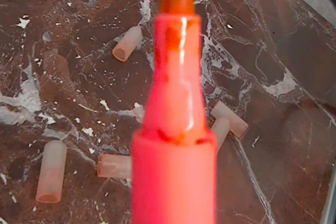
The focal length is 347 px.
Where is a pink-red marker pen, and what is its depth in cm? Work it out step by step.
Location: (172, 182)
Opposite edges: (132, 172), (216, 171)
Size in the image = √((216 − 132)² + (172 − 171)²) = 84 px
True size ≈ 1.4 cm
Depth = focal length × true size / size in the image = 347 × 1.4 / 84 = 5.8 cm
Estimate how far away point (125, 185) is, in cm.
25.9
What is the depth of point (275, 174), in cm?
32.8
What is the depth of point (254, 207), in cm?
29.6
